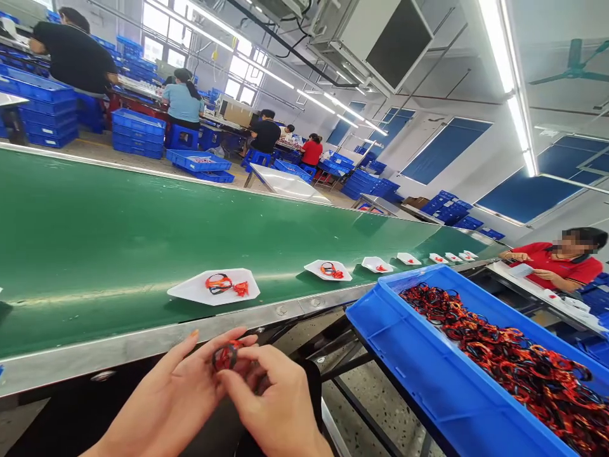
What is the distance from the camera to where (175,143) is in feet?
9.048

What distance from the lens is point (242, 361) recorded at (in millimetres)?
242

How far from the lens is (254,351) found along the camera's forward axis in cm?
23.1

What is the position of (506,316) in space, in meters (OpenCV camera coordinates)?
(0.518, 0.299, 0.496)

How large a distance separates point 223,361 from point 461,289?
644 mm

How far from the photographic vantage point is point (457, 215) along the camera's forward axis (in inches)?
266.93

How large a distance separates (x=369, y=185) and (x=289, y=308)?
462.4cm

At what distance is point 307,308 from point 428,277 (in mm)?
453

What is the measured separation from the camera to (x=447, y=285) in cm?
58.6

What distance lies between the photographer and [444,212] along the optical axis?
616.2 cm

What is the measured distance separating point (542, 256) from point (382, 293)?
2.129 metres

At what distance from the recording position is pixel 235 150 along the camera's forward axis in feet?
12.319

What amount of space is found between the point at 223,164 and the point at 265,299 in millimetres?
2883

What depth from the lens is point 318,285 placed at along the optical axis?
1.647 feet

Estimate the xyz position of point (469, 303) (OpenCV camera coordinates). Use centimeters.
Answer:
(46.8, 28.0, 55.0)

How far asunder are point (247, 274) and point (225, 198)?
0.429 meters

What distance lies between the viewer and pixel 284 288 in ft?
1.409

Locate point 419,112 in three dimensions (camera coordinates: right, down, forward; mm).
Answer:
(4005, -5331, 6890)
